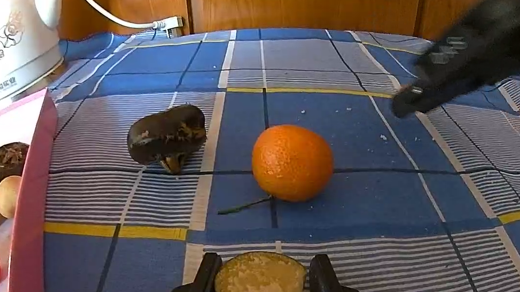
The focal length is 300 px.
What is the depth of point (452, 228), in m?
0.141
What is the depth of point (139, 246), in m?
0.131
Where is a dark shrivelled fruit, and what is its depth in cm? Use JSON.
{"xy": [168, 138], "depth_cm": 14.8}
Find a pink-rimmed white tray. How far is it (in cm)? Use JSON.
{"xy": [29, 186], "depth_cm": 12.3}
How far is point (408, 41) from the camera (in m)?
0.399
